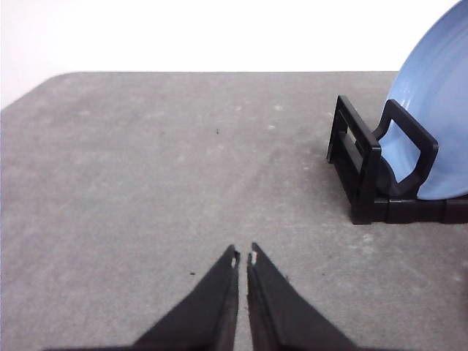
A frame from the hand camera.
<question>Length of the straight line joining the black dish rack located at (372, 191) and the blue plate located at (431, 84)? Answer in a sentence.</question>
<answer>The straight-line distance between the black dish rack located at (372, 191) and the blue plate located at (431, 84) is 16.0 centimetres.</answer>
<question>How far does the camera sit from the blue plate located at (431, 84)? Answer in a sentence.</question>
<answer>The distance from the camera to the blue plate located at (431, 84) is 35.9 centimetres.</answer>
